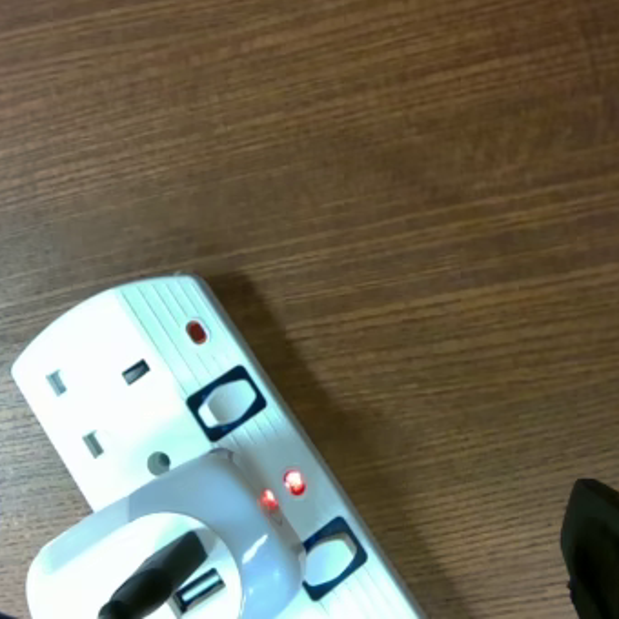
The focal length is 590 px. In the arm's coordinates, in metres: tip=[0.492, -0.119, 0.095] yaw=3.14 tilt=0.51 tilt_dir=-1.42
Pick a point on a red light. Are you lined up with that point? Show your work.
Red light: at (292, 479)
Going straight down, the gripper lands at: (305, 425)
Gap right in the picture: about -0.004 m
Gap up in the picture: about -0.015 m
Picture right, in the arm's axes = (cos(yaw), sin(yaw)) = (cos(3.14), sin(3.14)) = (-1.000, 0.002)
Picture up, in the arm's axes = (-sin(yaw), cos(yaw)) = (-0.002, -1.000)
Move = gap right * picture right + gap up * picture up = -0.004 * (-1.000, 0.002) + (-0.015) * (-0.002, -1.000) = (0.004, 0.015) m
Goal = tip + move = (0.492, -0.119) + (0.004, 0.015) = (0.496, -0.104) m
Length of the move = sqrt(0.004^2 + 0.015^2) = 0.016 m
Lined up (within 0.02 m)? 0.016 < 0.02, so yes
